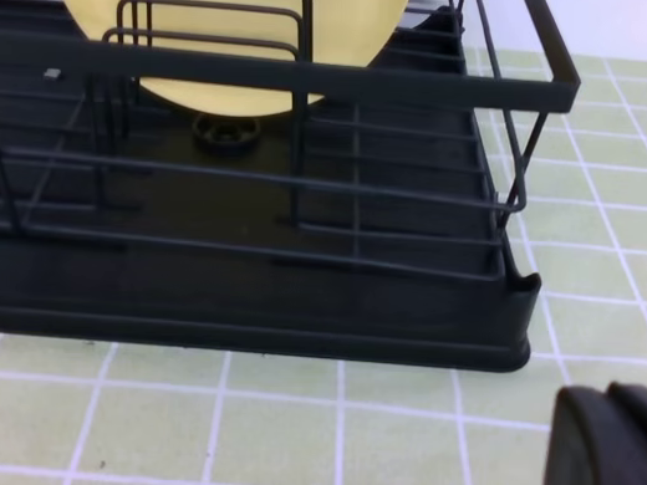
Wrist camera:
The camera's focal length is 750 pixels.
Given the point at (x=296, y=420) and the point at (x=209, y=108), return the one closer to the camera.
the point at (x=296, y=420)
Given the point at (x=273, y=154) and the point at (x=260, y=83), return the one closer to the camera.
the point at (x=260, y=83)
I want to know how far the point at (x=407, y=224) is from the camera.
about 39.7 cm
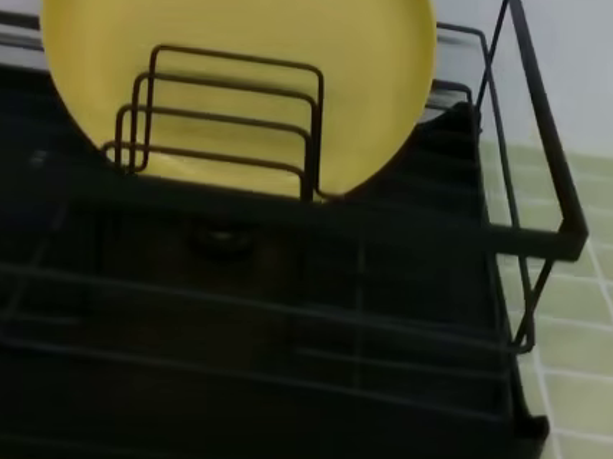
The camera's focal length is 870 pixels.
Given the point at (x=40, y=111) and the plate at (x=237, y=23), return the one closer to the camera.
the plate at (x=237, y=23)
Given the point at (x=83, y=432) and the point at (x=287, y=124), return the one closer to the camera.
the point at (x=83, y=432)
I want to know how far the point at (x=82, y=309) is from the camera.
about 41.3 cm
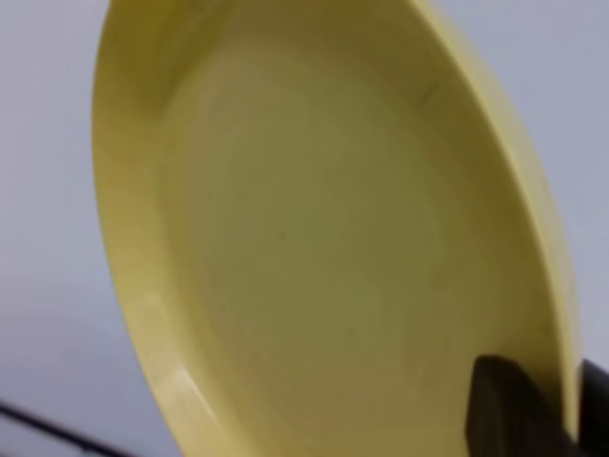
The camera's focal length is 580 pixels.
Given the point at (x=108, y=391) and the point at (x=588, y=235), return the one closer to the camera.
the point at (x=588, y=235)
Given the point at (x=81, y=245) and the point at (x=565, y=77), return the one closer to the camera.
the point at (x=565, y=77)
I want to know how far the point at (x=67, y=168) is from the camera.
about 36.7 cm
